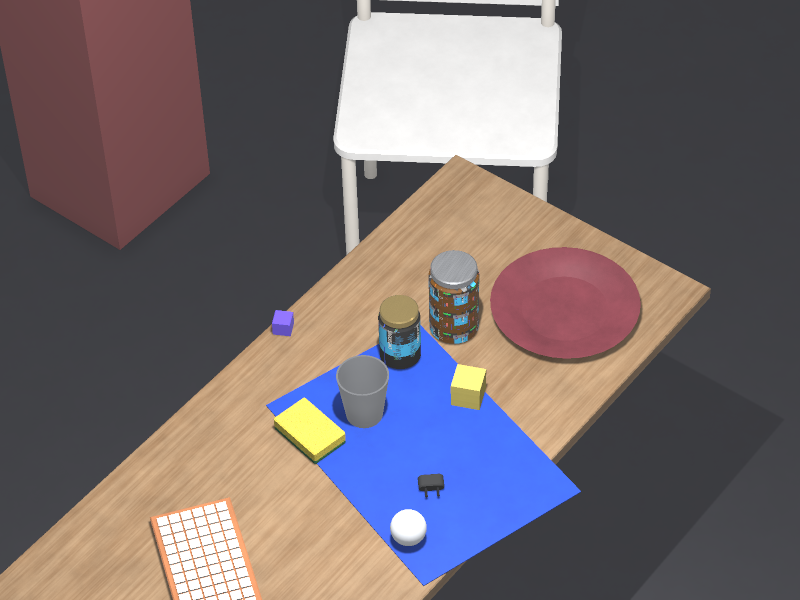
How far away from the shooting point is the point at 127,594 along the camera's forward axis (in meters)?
3.467

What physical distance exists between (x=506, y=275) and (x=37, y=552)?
935 mm

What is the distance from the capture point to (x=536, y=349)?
376.0 cm

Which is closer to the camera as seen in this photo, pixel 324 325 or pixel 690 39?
pixel 324 325

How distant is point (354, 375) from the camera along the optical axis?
144.55 inches

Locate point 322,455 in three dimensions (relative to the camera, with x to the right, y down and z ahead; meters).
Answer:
(-0.125, 0.250, 3.626)

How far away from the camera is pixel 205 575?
3467 millimetres

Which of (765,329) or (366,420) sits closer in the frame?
(366,420)

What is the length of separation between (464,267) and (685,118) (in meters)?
1.552

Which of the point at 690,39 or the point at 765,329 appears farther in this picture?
the point at 690,39

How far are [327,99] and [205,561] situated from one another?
1.910m

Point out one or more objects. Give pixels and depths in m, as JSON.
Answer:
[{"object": "ball", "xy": [408, 527], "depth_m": 3.476}, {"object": "jar", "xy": [453, 297], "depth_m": 3.704}]

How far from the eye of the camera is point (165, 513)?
355.2cm

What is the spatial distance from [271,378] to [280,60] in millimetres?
1673

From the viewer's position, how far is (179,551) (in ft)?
11.480

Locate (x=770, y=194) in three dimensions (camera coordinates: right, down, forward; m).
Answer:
(0.813, -0.231, 4.949)

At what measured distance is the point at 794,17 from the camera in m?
5.343

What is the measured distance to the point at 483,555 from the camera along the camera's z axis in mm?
4314
